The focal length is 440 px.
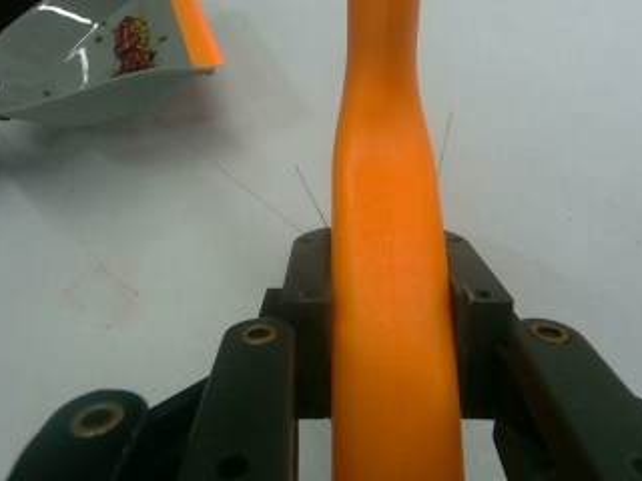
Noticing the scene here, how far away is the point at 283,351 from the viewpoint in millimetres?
67

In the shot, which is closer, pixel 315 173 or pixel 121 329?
pixel 121 329

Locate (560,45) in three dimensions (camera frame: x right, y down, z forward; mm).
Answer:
(158, -129, 279)

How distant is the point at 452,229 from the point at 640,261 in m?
0.085

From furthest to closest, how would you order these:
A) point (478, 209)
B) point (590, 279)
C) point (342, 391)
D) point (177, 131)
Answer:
point (177, 131), point (478, 209), point (590, 279), point (342, 391)

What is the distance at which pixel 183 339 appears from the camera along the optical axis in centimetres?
22.0

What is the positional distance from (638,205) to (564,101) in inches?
3.21

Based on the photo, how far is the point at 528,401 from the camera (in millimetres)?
61

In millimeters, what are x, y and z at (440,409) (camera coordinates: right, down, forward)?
(20, 28, 72)

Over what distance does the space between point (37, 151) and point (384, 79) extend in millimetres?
331

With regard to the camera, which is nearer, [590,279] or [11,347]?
[590,279]

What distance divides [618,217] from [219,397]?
0.713ft

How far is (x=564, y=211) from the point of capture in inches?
8.36

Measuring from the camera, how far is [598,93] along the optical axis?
0.250m

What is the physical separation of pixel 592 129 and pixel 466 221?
0.310ft

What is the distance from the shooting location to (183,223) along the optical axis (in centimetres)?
26.3

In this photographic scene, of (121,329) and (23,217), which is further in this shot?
(23,217)

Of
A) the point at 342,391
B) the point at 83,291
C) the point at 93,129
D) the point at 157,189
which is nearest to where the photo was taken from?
the point at 342,391

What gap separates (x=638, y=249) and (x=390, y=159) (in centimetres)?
16.6

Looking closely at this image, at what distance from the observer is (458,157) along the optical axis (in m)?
0.246

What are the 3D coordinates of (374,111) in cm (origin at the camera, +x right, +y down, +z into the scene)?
(1.2, -2.9, 9.8)

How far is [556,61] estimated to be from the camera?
0.893ft

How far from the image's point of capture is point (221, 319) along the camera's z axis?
0.726 ft
